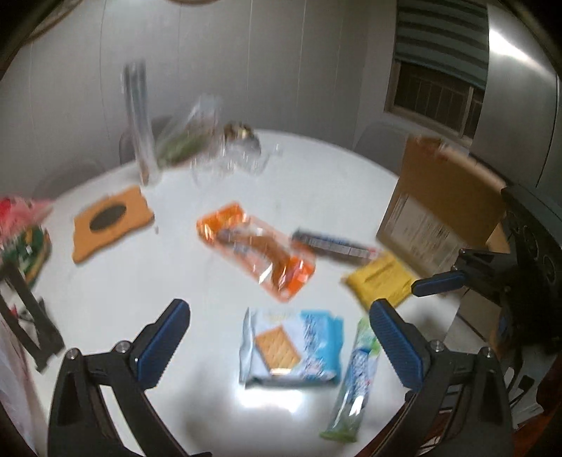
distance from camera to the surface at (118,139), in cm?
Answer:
72.5
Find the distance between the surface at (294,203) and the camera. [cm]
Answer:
39.8
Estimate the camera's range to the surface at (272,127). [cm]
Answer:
128.6
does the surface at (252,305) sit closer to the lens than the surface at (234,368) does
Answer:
No
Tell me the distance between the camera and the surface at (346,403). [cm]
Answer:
14.6
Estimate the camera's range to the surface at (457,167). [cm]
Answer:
16.8
